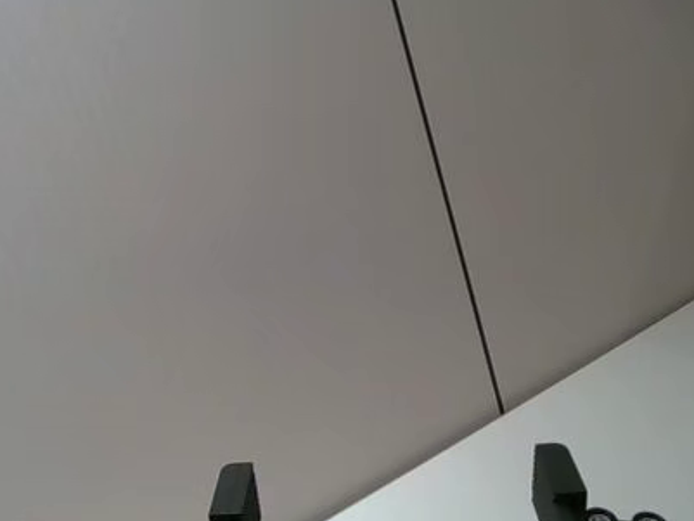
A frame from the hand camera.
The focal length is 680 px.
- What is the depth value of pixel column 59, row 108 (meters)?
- 0.420 meters
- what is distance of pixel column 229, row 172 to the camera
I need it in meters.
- 0.472 meters
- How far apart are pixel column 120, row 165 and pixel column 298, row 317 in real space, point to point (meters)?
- 0.167 meters
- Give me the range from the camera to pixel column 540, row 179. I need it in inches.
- 23.2 inches
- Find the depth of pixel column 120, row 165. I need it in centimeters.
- 44.1 centimeters
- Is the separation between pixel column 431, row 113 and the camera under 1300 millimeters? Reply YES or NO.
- YES
